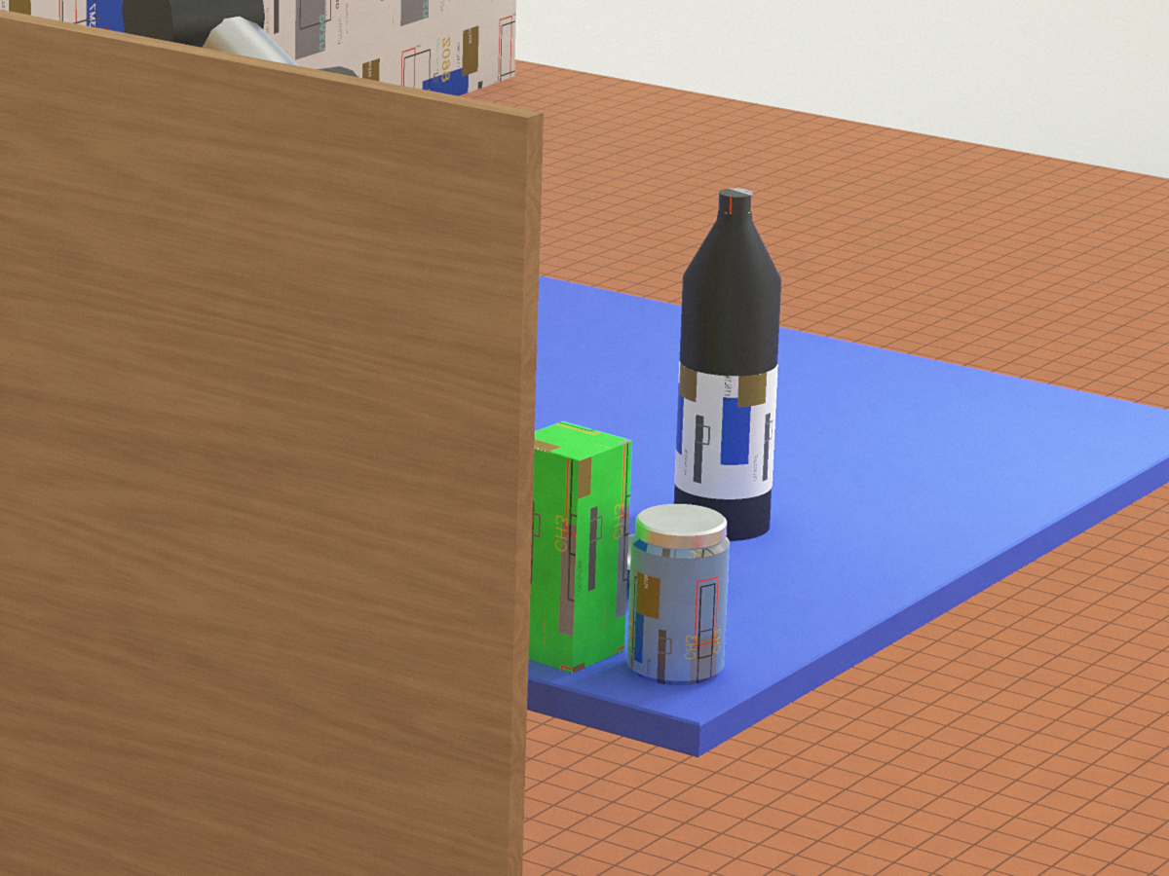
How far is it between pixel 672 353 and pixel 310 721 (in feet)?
3.87

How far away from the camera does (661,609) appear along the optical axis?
3379 mm

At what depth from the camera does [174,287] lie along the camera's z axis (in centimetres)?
313.7

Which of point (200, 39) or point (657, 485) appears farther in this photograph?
point (657, 485)

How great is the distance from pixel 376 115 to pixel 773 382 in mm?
810

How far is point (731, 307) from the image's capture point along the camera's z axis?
3668mm

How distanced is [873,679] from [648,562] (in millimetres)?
2348

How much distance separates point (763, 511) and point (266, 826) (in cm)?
70.3

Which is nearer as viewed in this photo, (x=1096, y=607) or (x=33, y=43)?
(x=33, y=43)

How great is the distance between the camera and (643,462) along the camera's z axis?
12.919ft

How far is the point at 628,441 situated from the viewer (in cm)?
341.2

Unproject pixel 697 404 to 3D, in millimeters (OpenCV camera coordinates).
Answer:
(101, -30, 3706)

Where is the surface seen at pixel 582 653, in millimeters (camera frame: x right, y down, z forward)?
(-2, 177, 3425)

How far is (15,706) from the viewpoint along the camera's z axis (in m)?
3.34

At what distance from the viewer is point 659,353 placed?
4.27 m

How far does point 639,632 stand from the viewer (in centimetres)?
339.9

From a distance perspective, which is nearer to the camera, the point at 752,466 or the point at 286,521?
the point at 286,521

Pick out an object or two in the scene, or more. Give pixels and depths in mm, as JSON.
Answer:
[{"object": "jar", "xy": [678, 595], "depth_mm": 3373}, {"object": "box", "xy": [579, 546], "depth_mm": 3388}]
